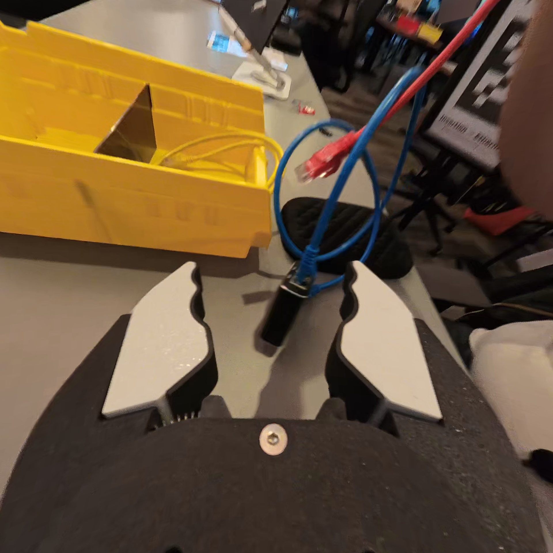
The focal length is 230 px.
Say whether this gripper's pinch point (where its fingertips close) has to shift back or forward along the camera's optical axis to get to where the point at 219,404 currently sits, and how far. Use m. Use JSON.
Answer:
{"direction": "back", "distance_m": 0.085}

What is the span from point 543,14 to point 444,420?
0.308 metres

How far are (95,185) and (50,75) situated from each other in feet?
0.748

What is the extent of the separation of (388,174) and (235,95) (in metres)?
2.223

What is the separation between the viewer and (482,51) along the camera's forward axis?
1.664 feet

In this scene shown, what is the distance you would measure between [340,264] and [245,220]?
12.8 cm

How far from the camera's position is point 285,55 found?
969mm

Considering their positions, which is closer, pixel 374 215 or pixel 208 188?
pixel 208 188

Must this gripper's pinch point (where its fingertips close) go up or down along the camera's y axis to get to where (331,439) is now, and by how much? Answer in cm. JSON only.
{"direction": "down", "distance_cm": 4.3}

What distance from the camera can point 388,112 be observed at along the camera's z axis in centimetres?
13.2

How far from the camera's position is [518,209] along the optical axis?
170.2 centimetres

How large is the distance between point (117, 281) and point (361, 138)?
223mm

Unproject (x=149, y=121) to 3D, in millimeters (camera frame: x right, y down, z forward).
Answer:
(-160, -194, 291)

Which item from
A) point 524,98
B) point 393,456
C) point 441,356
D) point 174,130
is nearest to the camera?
point 393,456

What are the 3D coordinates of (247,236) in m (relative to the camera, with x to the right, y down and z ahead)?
(-0.029, -0.040, 0.229)

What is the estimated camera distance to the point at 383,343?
0.252 ft

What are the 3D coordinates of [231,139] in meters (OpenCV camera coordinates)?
(-0.064, -0.196, 0.332)

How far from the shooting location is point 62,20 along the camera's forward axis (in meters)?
0.598

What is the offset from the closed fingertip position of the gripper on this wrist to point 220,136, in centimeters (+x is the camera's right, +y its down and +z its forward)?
(-7.7, -18.7, 18.1)

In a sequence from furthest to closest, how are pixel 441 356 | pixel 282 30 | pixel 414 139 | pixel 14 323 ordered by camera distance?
1. pixel 414 139
2. pixel 282 30
3. pixel 14 323
4. pixel 441 356

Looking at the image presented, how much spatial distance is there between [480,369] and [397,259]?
0.222m

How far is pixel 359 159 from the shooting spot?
486 millimetres

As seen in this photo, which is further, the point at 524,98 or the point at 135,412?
the point at 524,98

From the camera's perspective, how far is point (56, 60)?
255mm

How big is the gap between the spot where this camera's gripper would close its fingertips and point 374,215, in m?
0.142

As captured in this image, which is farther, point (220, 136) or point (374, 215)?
point (220, 136)

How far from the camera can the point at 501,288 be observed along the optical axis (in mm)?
608
